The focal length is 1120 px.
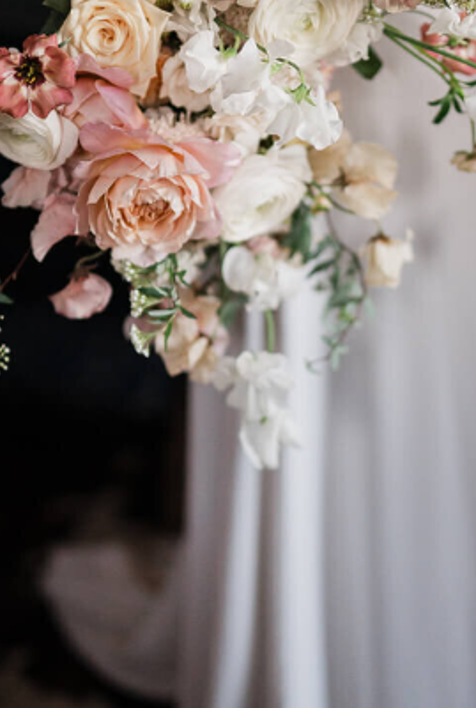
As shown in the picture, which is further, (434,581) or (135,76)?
(434,581)

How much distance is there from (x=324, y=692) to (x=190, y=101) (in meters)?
0.70

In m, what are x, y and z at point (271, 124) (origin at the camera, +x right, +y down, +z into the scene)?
(0.03, -0.18, 0.88)

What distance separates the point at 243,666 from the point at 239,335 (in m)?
0.39

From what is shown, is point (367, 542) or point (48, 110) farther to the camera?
point (367, 542)

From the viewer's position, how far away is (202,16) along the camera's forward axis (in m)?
0.88

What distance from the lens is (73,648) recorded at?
1713 mm

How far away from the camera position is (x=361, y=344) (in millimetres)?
1148

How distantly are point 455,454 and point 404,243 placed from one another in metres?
0.25

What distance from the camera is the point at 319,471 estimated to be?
47.1 inches

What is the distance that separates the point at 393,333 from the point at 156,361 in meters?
0.99

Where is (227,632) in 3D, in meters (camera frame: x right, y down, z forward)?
(-0.01, 0.31, 1.26)

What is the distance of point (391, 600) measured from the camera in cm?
120

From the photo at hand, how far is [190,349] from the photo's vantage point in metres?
1.00

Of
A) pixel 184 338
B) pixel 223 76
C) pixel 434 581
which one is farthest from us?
pixel 434 581

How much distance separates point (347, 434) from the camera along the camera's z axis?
1181 millimetres

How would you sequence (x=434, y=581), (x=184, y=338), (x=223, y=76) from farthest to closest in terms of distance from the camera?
(x=434, y=581) → (x=184, y=338) → (x=223, y=76)

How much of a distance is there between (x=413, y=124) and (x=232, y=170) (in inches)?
10.0

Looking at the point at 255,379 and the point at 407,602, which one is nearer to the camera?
the point at 255,379

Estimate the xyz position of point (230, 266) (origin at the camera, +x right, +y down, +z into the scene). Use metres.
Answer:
(-0.01, -0.08, 1.00)

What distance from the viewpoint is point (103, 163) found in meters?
0.87

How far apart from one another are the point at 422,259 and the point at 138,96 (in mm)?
343

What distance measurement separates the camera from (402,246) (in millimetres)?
1010
